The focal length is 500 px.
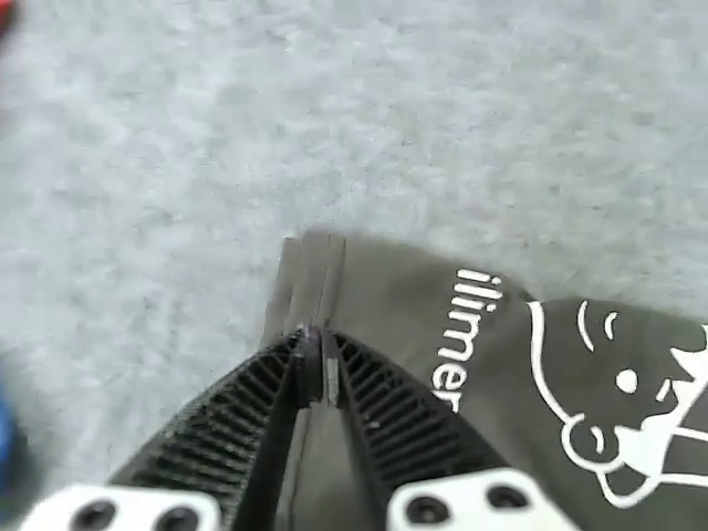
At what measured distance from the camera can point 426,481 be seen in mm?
82

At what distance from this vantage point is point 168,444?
0.290 ft

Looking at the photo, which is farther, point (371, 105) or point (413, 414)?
point (371, 105)

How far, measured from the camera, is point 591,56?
9.51 inches

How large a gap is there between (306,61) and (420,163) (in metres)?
0.07

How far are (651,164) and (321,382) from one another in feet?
0.66

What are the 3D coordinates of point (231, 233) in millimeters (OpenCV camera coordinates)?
(-48, -11, 221)

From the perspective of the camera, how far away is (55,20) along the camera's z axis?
23.6 centimetres

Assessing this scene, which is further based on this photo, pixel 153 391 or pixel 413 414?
pixel 153 391

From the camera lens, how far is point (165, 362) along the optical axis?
20.9 cm

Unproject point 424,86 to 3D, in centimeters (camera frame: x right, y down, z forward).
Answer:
(3.9, -8.1, 23.6)

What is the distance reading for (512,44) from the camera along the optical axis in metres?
0.24

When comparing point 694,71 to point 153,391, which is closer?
point 153,391

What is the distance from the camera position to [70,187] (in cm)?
22.3

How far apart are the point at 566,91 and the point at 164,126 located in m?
0.19

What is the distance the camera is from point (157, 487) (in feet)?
0.26

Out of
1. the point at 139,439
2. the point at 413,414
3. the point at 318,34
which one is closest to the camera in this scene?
the point at 413,414

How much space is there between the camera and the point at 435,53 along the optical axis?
23.8 centimetres

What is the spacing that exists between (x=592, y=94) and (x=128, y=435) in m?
0.26

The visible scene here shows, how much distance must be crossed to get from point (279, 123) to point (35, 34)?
0.12 m

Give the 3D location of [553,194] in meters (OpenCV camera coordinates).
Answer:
(0.097, -0.030, 0.230)

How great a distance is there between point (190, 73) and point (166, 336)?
0.12 m

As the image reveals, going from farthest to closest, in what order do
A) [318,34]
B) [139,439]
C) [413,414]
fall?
1. [318,34]
2. [139,439]
3. [413,414]
